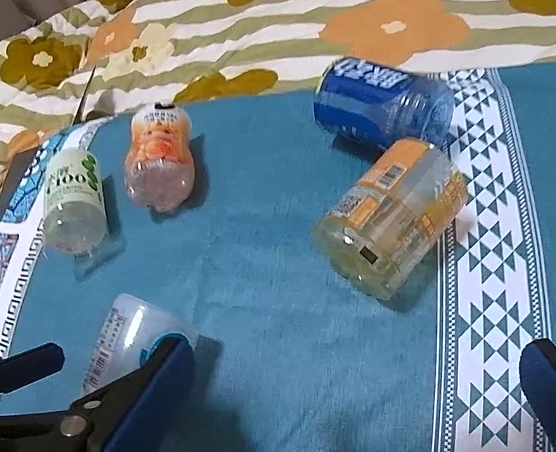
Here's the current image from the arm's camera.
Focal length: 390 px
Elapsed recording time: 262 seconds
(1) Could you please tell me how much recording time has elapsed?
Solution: 262 seconds
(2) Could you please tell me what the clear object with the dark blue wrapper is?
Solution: It looks like a plastic drink bottle lying on its side.
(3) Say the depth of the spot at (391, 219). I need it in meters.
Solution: From where the picture was taken, the spot at (391, 219) is about 0.193 metres away.
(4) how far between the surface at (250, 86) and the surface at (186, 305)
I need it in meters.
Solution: Between the surface at (250, 86) and the surface at (186, 305), the distance is 0.539 metres.
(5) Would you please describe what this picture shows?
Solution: Several small plastic bottles or containers with colourful labels are lying on a blue cloth, with a floral fabric behind them and dark gripper parts at the lower edges.
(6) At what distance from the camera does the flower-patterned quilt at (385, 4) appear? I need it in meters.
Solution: Along the camera's viewing axis, the flower-patterned quilt at (385, 4) is 0.724 metres out.
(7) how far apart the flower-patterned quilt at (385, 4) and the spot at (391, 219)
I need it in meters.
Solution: The spot at (391, 219) lies at a distance from the flower-patterned quilt at (385, 4) of about 0.734 metres.
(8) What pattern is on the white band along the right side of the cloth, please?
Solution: It has a geometric pattern made of dark triangles.
